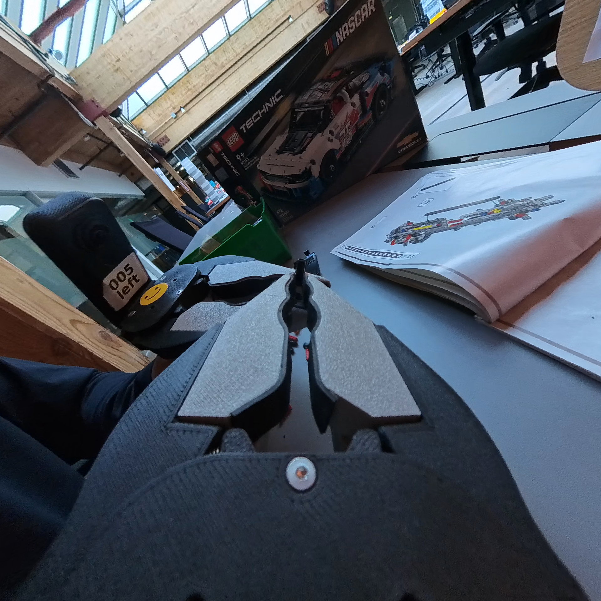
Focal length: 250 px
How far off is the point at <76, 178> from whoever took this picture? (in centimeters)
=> ~466.7 cm
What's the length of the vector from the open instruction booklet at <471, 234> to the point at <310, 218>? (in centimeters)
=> ~44.8 cm
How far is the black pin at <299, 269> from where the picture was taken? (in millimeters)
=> ~135 mm
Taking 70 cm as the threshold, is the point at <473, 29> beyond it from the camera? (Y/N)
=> Y
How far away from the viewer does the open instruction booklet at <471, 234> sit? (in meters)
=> ~0.211 m
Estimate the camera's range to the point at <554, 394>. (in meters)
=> ~0.131 m
